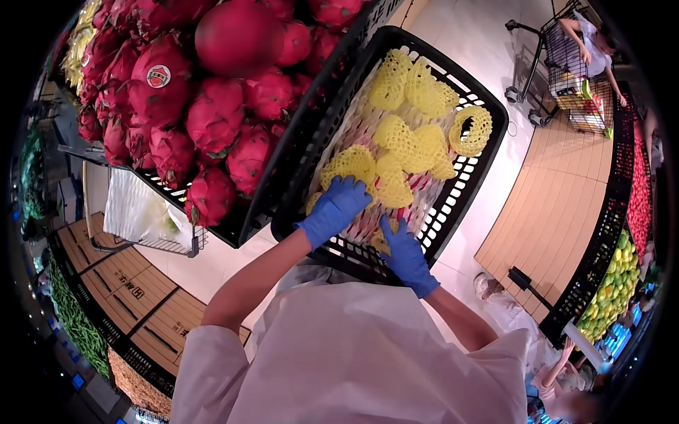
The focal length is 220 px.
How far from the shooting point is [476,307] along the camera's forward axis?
55.76 inches

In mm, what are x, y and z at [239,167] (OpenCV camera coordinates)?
(-138, -69, 278)

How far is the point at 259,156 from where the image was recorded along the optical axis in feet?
0.92

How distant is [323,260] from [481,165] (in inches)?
15.38

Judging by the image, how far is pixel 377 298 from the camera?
33.8 centimetres

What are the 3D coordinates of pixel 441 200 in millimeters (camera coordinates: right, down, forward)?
(241, -39, 464)

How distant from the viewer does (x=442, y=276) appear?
1.52m

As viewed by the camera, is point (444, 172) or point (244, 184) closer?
point (244, 184)

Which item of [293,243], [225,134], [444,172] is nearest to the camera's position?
[225,134]

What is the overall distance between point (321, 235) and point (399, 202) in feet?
0.51

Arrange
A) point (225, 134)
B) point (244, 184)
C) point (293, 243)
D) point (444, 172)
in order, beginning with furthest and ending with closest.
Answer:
point (444, 172), point (293, 243), point (244, 184), point (225, 134)

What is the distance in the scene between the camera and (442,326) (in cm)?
35.5

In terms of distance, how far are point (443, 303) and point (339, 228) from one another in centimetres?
24.6

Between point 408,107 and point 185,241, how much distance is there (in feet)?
2.70

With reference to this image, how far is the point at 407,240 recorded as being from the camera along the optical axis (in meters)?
0.45

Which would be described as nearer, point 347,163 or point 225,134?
point 225,134

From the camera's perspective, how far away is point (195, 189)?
0.26 m

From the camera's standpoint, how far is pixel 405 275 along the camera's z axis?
0.41 meters

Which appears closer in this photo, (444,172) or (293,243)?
(293,243)

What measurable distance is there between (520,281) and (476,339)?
941mm

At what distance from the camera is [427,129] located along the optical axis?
1.217ft

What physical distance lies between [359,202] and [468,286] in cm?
153.7

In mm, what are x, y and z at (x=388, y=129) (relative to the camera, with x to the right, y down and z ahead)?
(93, -163, 374)
